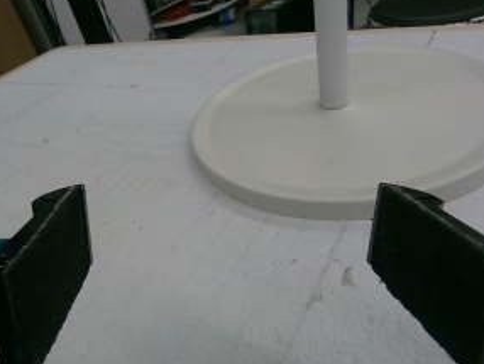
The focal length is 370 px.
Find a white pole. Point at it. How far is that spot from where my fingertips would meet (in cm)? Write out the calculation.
Where the fingertips would meet: at (220, 212), depth ≈ 11.2 cm
White pole: at (329, 17), depth ≈ 22.1 cm
Ahead = object depth − fingertip depth = 22.1 − 11.2 = 10.9 cm
Right of the fingertips ≈ 7.4 cm
Down from the fingertips ≈ -11.1 cm
Straight-line distance = √(ahead² + right² + down²) = √(10.9² + 7.4² + (-11.1)²) = 17.2 cm
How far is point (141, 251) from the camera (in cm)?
21.1
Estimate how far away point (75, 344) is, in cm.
17.4
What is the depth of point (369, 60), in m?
0.297
